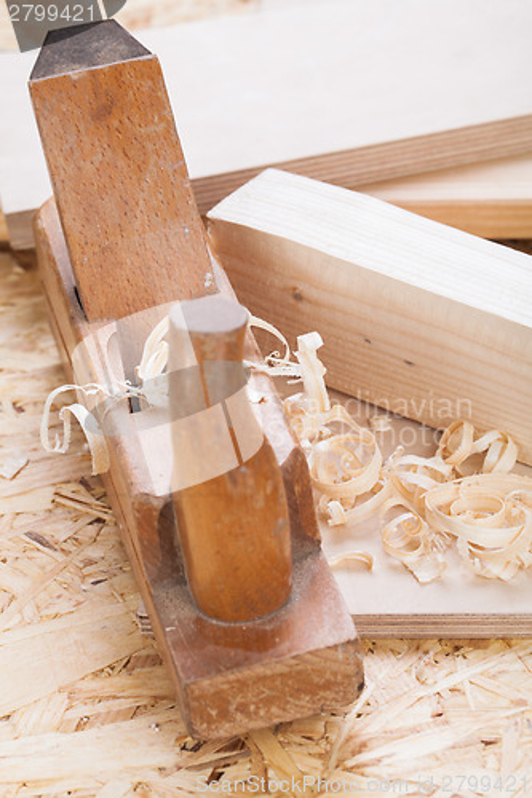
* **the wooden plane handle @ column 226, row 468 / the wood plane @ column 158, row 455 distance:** 4.7cm
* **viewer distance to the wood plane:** 53.1cm
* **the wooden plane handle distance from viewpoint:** 49.1cm
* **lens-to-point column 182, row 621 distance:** 52.5cm
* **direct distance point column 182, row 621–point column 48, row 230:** 19.2cm
